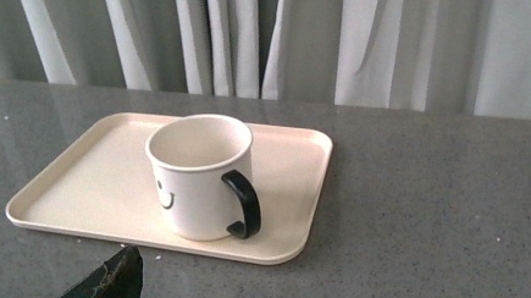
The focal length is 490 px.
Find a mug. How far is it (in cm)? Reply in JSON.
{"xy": [200, 175], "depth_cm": 40.1}
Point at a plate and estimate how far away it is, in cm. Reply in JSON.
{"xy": [98, 186], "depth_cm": 51.8}
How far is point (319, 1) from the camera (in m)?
0.627
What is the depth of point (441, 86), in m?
0.652
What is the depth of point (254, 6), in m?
0.623
